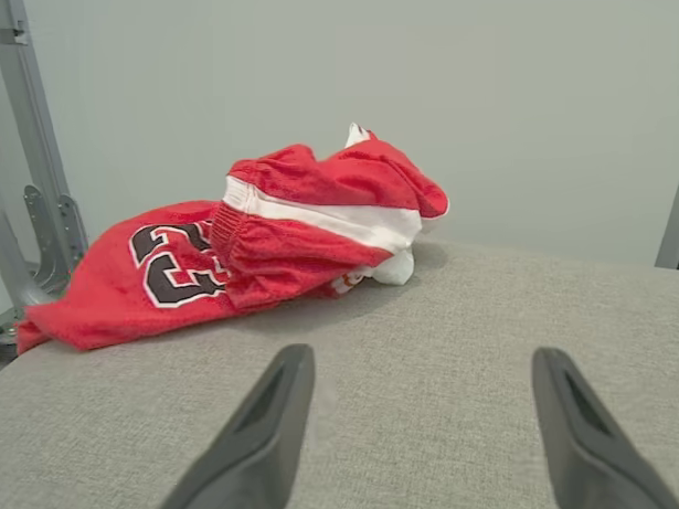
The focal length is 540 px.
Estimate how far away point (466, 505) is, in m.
0.237
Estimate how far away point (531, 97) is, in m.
0.696
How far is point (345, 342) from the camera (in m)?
0.338
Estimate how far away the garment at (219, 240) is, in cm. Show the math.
Real span ~ 27.9 cm
Edges: (74, 273), (443, 191)
Span in the image = sqrt((443 - 74)**2 + (273 - 191)**2) = 378 px
Distance from the camera = focal length * real span / span in the image = 540 * 27.9 / 378 = 39.9 cm
